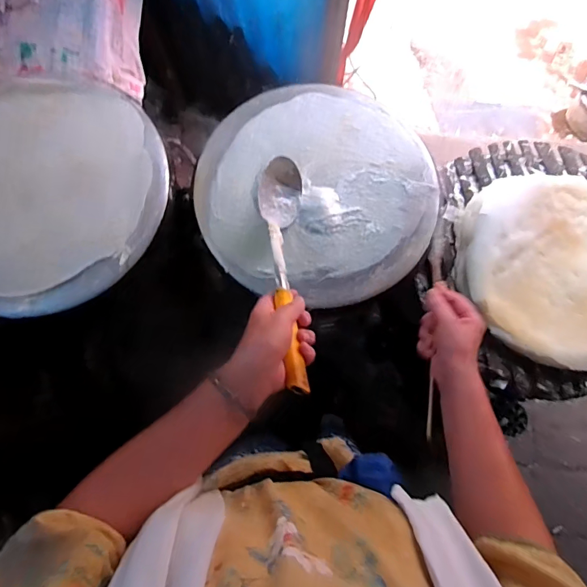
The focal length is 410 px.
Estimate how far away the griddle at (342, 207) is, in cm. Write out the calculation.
Edge pixels: (192, 196), (439, 196)
Actual size ≈ 38.5 cm
Size in the image = 439 - 192 = 247 px
Distance = focal length * actual size / size in the image = 410 * 38.5 / 247 = 63.9 cm
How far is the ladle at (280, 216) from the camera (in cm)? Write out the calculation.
Edge pixels: (278, 156), (286, 387)
Actual size ≈ 28.4 cm
Size in the image = sqrt((286 - 278)^2 + (387 - 156)^2) = 231 px
Distance = focal length * actual size / size in the image = 410 * 28.4 / 231 = 50.4 cm
